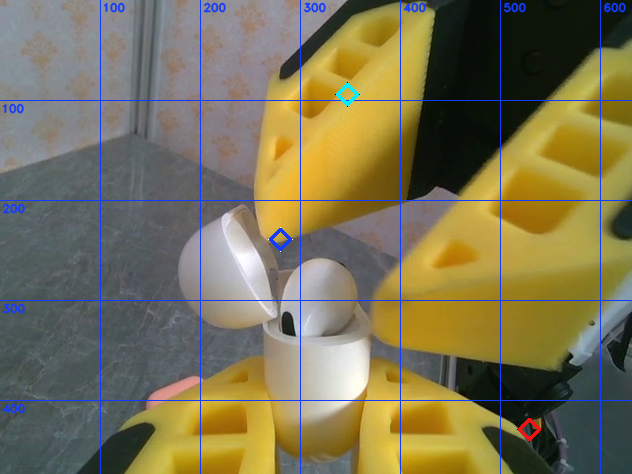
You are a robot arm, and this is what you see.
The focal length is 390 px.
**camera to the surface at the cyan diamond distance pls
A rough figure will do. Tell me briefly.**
8 cm or so.

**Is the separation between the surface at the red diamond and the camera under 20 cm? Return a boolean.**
False

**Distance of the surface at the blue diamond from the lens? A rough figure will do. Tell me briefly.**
9 cm from the camera.

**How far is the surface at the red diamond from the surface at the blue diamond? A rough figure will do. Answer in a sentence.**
My estimate is 54 cm.

